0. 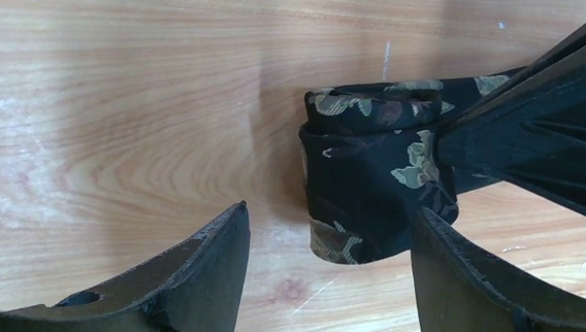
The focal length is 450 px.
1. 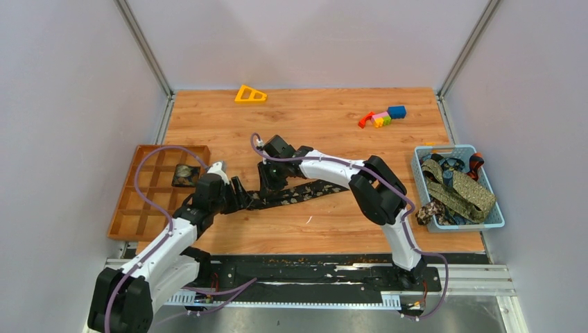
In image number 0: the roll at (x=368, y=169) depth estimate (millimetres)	145
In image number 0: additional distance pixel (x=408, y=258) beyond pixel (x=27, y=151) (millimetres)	63
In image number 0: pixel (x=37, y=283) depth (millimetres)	158
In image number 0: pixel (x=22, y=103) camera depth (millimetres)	148
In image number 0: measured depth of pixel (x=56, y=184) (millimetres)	155
